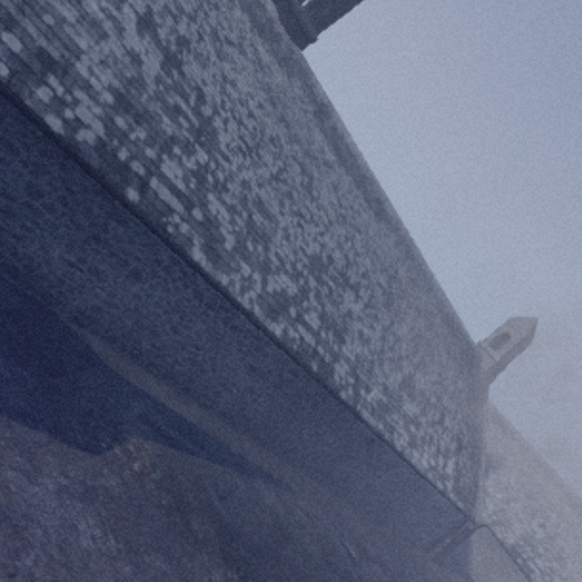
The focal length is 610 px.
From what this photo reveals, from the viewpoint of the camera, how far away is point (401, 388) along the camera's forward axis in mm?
24414

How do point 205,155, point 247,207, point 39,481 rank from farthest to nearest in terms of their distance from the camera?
point 247,207, point 205,155, point 39,481

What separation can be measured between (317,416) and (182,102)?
35.1ft

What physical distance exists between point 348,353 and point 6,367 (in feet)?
38.5

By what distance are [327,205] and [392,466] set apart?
1096cm

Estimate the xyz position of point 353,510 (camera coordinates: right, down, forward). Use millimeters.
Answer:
(2643, 8750, 24231)

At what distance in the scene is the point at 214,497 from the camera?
1425 cm

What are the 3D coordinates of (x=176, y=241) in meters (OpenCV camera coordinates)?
(-2.44, -1.12, 14.75)

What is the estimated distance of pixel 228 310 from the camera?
16.6 metres

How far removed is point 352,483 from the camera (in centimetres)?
2380

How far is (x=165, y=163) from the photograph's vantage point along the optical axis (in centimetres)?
1472

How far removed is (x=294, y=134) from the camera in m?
20.0

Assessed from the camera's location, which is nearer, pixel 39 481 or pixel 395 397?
pixel 39 481

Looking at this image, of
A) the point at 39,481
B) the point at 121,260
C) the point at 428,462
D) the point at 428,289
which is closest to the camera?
the point at 39,481

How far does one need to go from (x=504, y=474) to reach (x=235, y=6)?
1466 inches

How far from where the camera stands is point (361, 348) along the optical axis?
859 inches

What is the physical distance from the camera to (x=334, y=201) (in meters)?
21.6

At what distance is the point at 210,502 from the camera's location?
45.5 ft

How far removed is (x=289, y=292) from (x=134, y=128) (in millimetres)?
6444

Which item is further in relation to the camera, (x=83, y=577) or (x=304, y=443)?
(x=304, y=443)

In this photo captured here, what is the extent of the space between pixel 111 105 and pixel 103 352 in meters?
5.53

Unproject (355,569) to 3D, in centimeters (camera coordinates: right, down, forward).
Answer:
(211, 861, 1877)
